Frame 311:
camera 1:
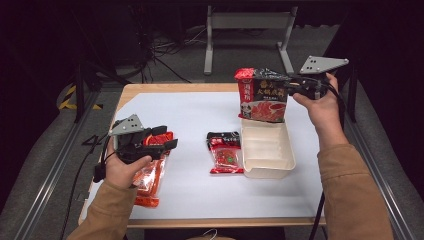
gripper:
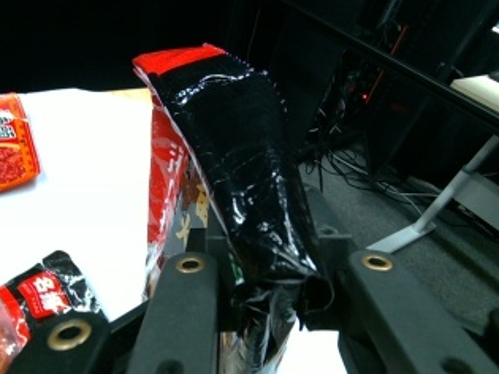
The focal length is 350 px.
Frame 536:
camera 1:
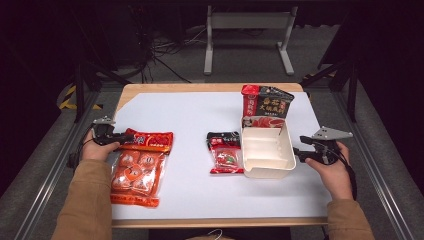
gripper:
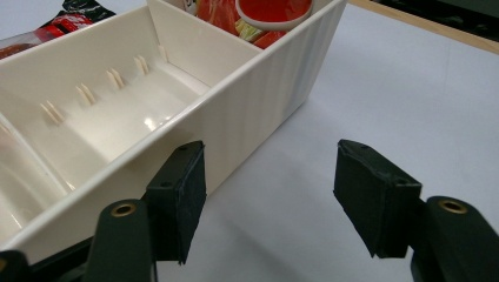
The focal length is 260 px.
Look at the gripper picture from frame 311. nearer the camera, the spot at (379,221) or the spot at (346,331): the spot at (346,331)
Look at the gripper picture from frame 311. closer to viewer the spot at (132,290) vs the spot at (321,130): the spot at (132,290)
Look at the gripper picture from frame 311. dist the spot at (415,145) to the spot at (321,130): 1.9 ft
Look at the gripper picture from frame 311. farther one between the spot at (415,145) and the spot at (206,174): the spot at (415,145)
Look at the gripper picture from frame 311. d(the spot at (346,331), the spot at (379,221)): 5.6 ft
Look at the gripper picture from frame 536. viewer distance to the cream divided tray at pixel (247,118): 0.4 ft
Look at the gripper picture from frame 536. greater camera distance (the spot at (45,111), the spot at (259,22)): the spot at (45,111)
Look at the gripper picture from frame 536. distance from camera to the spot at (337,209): 0.5 ft
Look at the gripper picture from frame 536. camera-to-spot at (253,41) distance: 0.5 ft
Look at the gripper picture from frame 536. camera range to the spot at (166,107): 0.7 ft
